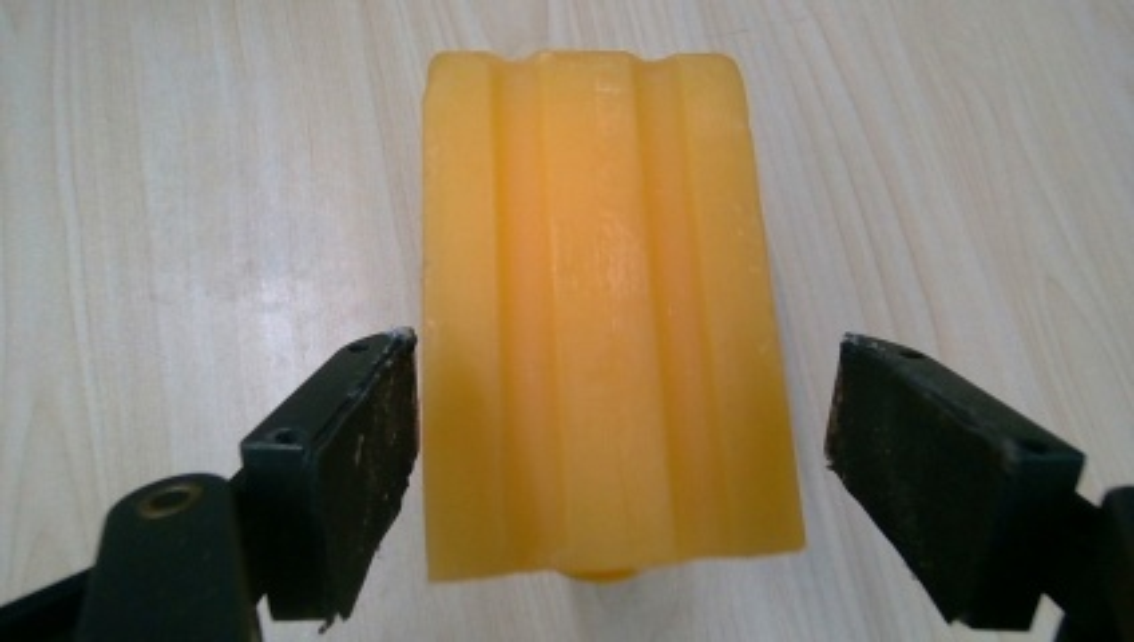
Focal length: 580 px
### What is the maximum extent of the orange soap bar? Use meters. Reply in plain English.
I'd put the orange soap bar at 0.107 m.

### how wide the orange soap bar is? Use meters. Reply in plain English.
Just about 0.070 m.

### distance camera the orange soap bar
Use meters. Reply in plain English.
About 0.109 m from the camera.

